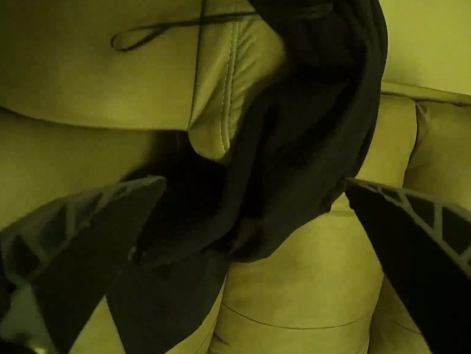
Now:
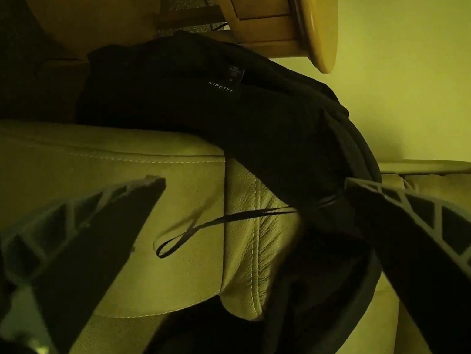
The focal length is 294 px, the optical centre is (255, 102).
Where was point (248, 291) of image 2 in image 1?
[217, 120]
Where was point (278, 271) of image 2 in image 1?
[253, 100]
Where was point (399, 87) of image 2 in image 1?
[425, 22]
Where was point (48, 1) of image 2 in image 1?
out of view
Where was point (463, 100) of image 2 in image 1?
out of view
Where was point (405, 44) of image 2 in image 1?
out of view
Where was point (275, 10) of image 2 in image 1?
out of view
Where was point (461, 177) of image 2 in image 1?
out of view
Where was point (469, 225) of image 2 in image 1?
on the gripper
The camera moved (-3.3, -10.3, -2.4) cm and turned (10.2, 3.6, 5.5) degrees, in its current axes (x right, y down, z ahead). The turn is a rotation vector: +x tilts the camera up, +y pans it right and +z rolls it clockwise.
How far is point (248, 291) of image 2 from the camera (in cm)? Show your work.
In image 1: (217, 120)
Lens distortion: too large to triangulate
Estimated depth ≈ 23.8 cm
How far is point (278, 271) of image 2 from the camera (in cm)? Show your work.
In image 1: (253, 100)
Lens distortion: too large to triangulate
Estimated depth ≈ 24.1 cm
